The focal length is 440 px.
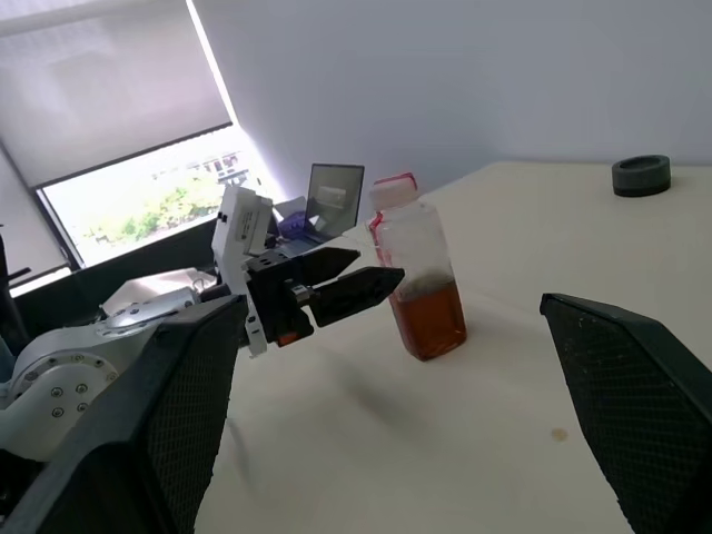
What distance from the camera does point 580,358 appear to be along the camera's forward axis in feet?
0.284

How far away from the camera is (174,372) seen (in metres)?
0.066

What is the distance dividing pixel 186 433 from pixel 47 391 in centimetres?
22.9

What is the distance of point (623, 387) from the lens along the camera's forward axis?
0.073 metres

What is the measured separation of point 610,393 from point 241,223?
0.778ft

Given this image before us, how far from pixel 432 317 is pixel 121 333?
23.4 cm

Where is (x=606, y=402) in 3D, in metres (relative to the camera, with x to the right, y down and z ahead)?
(0.047, 0.024, 0.078)

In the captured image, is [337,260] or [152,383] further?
[337,260]

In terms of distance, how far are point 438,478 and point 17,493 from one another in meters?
0.242

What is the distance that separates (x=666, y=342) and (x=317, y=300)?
0.843 ft

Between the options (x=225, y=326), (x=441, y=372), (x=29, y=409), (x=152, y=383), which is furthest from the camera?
(x=441, y=372)

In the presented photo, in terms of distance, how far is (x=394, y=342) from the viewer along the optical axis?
418mm

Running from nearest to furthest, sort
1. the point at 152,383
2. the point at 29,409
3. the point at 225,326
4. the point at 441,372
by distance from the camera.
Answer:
the point at 152,383
the point at 225,326
the point at 29,409
the point at 441,372

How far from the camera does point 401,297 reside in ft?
1.200

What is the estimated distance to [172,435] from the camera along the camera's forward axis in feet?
0.210

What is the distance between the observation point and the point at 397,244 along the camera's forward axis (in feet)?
1.151

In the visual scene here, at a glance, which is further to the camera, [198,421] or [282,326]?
[282,326]

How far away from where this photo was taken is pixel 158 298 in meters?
0.298

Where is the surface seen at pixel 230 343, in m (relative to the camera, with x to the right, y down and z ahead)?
(-0.024, 0.015, 0.090)

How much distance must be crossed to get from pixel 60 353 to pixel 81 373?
0.017 metres

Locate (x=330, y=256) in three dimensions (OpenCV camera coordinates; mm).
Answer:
(-14, -11, 374)

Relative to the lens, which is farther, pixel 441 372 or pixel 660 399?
pixel 441 372

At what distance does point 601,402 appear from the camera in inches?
3.13
